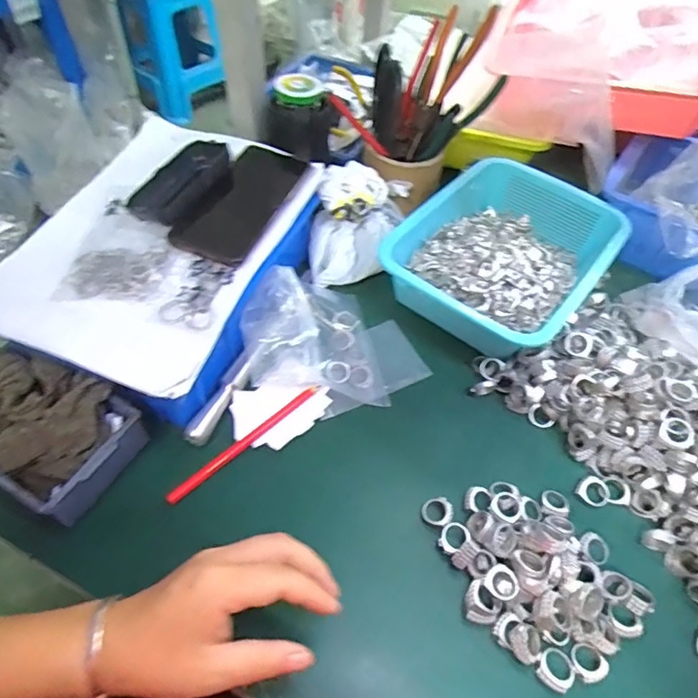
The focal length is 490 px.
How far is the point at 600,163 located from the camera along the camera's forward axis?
1.922 ft

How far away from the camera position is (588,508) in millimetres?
421

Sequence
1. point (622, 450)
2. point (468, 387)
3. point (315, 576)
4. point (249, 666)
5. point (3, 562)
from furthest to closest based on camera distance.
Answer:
point (3, 562) → point (468, 387) → point (622, 450) → point (315, 576) → point (249, 666)

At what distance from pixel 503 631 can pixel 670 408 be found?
0.229 m

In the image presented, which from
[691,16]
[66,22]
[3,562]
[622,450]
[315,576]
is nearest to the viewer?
[315,576]

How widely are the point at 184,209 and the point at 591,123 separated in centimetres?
45.6

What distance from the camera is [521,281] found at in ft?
1.581

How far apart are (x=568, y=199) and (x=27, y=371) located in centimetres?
59.7

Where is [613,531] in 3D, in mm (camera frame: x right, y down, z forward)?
(221, 152, 411)

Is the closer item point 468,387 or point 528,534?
point 528,534

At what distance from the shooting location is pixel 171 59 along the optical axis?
181.9cm

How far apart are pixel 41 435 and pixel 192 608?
21.1cm

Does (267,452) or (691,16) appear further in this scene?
(691,16)

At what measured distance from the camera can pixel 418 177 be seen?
58.2 centimetres

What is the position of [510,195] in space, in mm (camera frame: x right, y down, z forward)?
(205, -194, 623)

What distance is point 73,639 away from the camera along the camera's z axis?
266mm

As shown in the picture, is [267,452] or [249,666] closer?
[249,666]

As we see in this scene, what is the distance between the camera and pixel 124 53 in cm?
156.9

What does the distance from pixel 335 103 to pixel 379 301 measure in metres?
0.212

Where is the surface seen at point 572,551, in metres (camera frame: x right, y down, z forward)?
(0.176, 0.159, 0.386)

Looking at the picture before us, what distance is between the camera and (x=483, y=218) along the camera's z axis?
0.615 meters

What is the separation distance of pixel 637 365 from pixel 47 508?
490mm

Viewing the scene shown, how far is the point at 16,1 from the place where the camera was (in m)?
1.313
